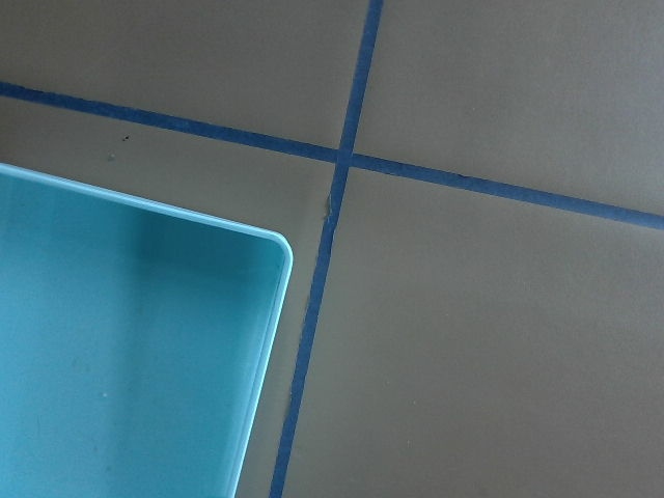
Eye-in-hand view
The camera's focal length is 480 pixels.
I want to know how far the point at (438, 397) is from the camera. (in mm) About 375 millimetres.
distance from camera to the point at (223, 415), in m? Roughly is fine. About 0.37 metres.
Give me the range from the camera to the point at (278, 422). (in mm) About 375 millimetres.
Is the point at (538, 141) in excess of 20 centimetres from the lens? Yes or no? Yes.
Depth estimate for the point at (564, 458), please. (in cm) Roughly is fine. About 38 centimetres.
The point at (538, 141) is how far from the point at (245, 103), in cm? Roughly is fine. About 22 centimetres.
